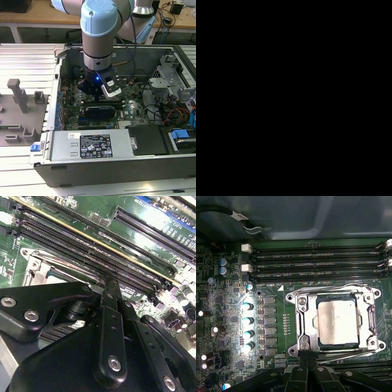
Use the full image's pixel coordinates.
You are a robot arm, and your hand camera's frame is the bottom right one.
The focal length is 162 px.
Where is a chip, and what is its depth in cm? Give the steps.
Location: (337, 322)
Endpoints: (334, 300), (336, 344)
Size in pixels = √((336 − 334)² + (344 − 300)²) = 44 px
Physical size ≈ 4.4 cm
Distance = focal length × physical size / size in pixels = 162 × 4.4 / 44 = 16.2 cm
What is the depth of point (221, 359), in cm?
15.7
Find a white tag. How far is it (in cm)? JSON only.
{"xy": [237, 214], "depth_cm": 13.3}
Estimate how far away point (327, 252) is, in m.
0.178
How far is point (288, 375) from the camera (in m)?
0.104
